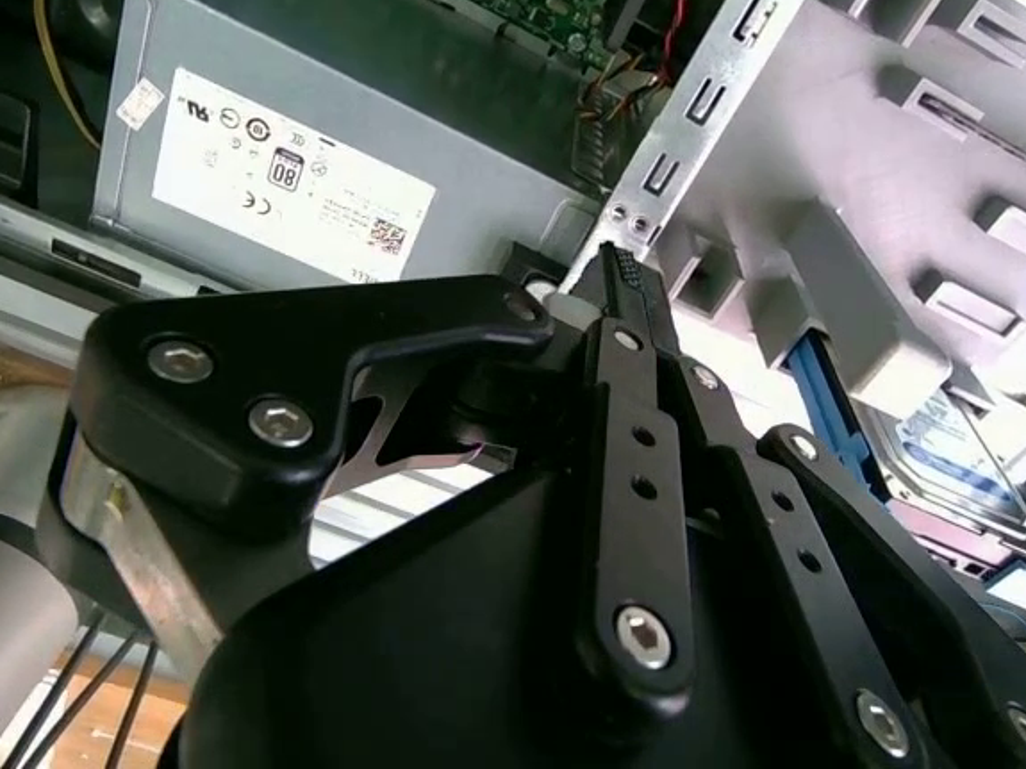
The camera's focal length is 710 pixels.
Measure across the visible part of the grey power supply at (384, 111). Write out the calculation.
True size ~ 16.5 cm
Endpoints: (105, 129), (575, 99)
Size in pixels = sqrt((575 - 105)**2 + (129 - 99)**2) = 471 px
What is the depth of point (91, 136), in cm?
27.2
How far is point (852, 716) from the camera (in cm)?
6.3
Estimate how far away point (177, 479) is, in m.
0.070
